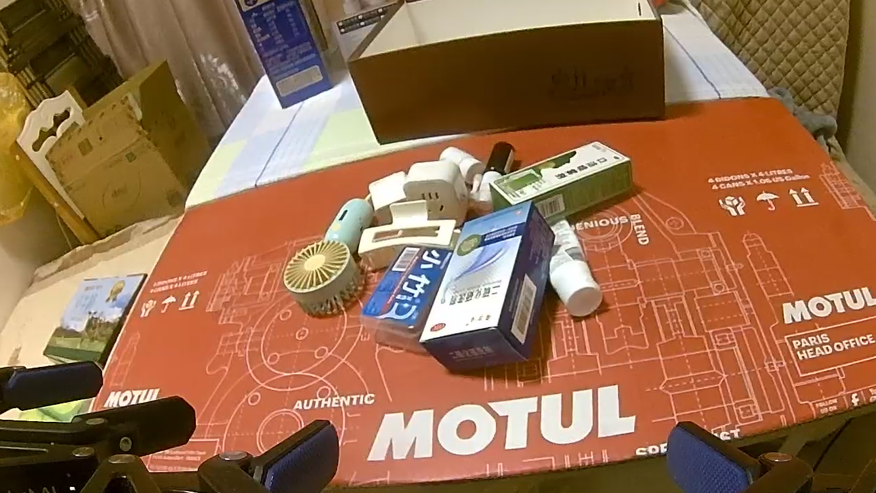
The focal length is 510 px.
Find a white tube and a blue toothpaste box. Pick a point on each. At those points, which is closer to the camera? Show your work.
White tube: at (573, 283), depth ≈ 35.3 cm
Blue toothpaste box: at (483, 317), depth ≈ 31.5 cm
Depths: 31.5 < 35.3
Closer to the camera: blue toothpaste box
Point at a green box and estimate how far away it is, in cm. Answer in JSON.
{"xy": [570, 182], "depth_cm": 41.0}
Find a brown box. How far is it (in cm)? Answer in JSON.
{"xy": [547, 47], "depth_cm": 46.5}
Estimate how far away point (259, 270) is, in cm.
48.2
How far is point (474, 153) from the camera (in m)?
0.54
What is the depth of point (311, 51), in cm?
68.2
